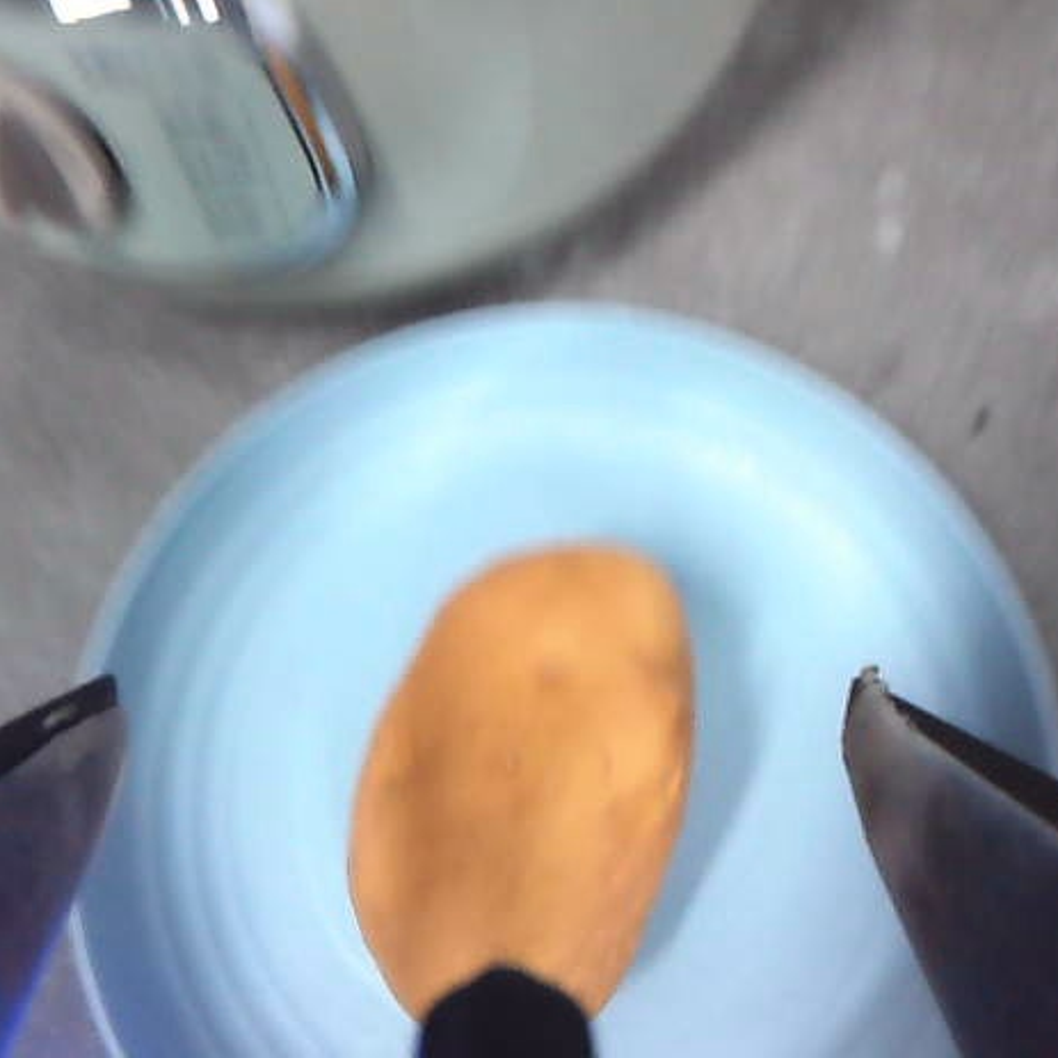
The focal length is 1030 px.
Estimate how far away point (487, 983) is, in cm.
9.1
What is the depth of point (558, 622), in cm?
18.2
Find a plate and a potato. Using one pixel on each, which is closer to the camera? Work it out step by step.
Plate: pixel (814, 487), depth ≈ 23.7 cm
Potato: pixel (529, 771), depth ≈ 17.0 cm
Compare the depths: 17.0 < 23.7
Answer: potato
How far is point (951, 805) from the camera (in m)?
0.108
